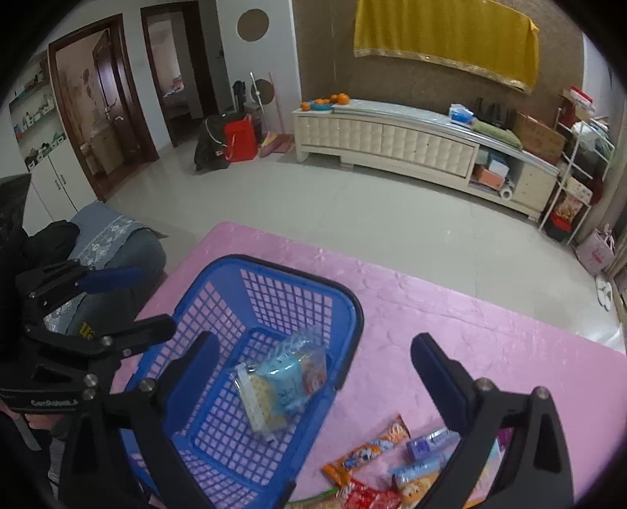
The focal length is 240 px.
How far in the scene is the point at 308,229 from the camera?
3.625ft

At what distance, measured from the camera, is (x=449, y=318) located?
1.037 ft

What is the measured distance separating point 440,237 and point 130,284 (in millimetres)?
1154

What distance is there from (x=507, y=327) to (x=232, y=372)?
1.386ft

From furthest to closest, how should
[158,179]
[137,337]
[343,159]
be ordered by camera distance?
[158,179]
[343,159]
[137,337]

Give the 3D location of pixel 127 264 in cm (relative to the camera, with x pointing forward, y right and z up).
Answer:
(50.6, -51.1, 0.5)

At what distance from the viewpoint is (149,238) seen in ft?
1.888

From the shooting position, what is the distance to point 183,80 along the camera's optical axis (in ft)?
7.450

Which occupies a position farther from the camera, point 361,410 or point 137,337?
point 361,410

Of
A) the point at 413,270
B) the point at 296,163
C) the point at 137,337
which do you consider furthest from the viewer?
the point at 296,163

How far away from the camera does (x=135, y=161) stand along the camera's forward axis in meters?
2.139

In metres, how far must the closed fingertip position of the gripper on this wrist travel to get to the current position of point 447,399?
0.079

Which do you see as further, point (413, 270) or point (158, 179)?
point (158, 179)

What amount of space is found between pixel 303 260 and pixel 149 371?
0.957ft

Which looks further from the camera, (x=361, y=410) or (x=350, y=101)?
(x=350, y=101)

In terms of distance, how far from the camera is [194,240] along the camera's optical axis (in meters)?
1.131

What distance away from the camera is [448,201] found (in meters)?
1.186

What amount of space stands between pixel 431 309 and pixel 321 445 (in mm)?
244

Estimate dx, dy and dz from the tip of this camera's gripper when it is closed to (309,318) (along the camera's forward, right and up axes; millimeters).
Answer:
(136, -7, -22)

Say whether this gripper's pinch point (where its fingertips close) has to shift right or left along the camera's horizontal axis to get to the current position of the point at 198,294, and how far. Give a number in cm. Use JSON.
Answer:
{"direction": "left", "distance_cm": 12.7}

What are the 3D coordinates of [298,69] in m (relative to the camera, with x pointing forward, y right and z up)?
(1.291, -0.116, 1.417)

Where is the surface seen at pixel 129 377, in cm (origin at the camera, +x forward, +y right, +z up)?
(27.1, -30.4, -18.2)

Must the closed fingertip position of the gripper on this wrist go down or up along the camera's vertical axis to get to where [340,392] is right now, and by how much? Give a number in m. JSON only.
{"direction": "down", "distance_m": 0.120}

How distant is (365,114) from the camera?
1.119m

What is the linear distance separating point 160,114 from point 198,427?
295.2 centimetres

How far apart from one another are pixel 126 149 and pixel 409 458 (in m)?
3.513

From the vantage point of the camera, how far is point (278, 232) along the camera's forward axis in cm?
110.7
